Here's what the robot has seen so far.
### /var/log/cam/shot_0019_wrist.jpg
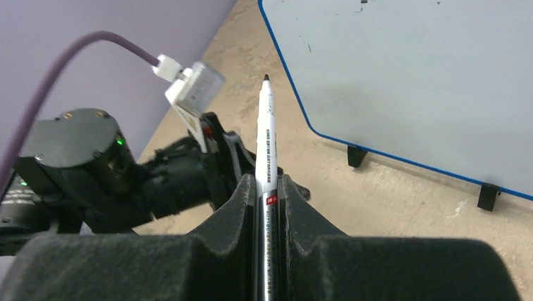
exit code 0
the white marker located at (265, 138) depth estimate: 15.1 centimeters.
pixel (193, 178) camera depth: 27.8 centimeters.
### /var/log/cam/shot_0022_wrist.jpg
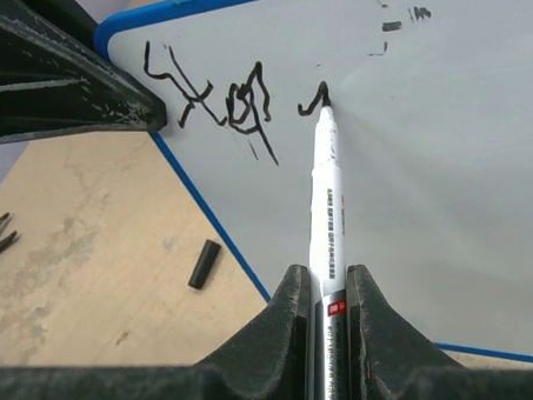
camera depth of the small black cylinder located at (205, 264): 41.7 centimeters.
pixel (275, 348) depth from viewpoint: 8.7 centimeters.
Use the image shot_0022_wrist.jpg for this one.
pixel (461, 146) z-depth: 17.1 centimeters.
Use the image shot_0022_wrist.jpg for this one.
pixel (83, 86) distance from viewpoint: 21.8 centimeters.
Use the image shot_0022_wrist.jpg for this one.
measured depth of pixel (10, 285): 56.0 centimeters.
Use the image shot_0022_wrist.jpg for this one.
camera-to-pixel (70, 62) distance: 21.0 centimeters.
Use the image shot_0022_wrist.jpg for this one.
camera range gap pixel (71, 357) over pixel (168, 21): 26.2 centimeters.
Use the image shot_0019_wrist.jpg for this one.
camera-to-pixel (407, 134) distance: 31.2 centimeters.
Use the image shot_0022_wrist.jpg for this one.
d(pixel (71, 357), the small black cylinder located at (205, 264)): 15.0 centimeters.
